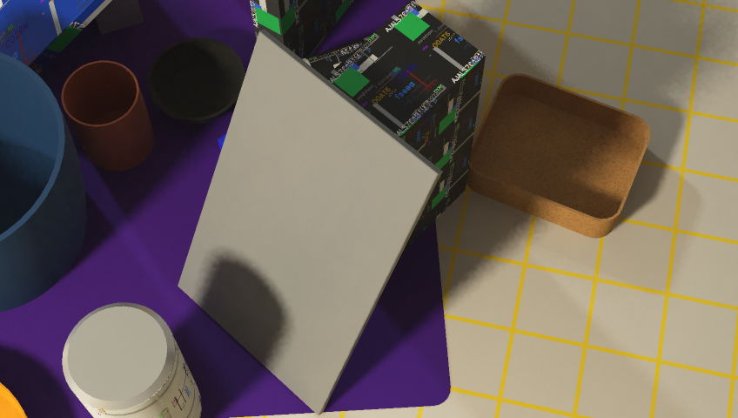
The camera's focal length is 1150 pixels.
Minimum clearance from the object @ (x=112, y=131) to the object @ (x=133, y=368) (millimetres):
154 mm
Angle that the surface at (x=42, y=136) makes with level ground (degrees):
81°
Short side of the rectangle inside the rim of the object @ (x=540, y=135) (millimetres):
89 mm
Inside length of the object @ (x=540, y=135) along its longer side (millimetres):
113 mm
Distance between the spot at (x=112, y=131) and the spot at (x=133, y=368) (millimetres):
210 mm
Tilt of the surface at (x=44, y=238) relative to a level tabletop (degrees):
87°
